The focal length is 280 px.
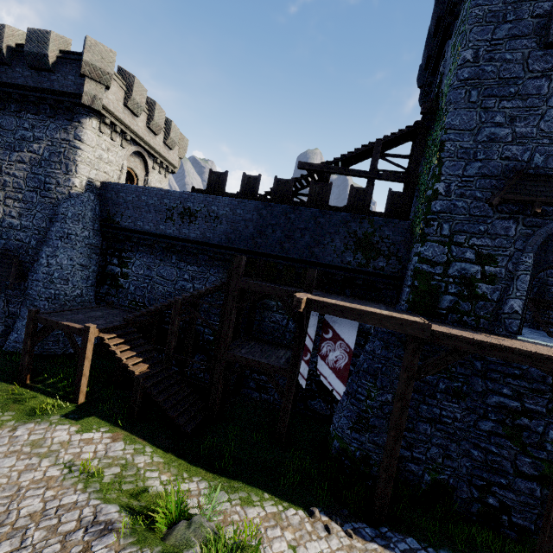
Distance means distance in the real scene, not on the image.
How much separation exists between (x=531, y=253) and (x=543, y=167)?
9.82ft

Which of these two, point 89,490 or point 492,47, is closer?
point 89,490

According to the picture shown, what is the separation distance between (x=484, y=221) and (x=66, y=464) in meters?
15.7

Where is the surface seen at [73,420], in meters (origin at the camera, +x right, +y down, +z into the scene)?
(-7.35, 5.19, 9.98)

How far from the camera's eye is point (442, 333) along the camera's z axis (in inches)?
308

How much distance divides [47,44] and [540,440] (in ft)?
88.0

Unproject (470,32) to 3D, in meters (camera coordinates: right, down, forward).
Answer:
(7.22, -9.09, 10.30)

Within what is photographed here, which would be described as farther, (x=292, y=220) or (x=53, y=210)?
(x=53, y=210)

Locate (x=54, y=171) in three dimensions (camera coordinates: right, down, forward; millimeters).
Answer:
(-12261, -5808, 15297)

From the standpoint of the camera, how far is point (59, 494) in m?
7.05

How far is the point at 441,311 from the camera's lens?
10383 mm

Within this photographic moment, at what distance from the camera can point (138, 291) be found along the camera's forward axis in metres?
16.7

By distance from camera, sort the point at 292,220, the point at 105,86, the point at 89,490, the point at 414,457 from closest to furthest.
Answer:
the point at 89,490 → the point at 414,457 → the point at 292,220 → the point at 105,86

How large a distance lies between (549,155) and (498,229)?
2.87m

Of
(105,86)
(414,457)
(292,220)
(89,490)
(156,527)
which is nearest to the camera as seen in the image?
(156,527)

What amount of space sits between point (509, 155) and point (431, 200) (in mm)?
2777

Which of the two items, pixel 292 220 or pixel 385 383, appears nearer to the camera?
pixel 385 383

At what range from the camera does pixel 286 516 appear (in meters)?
7.61

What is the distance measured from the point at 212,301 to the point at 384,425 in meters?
10.2

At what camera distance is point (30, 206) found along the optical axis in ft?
50.7

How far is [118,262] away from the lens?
55.9 ft

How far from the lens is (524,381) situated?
914cm

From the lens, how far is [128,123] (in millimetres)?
17438
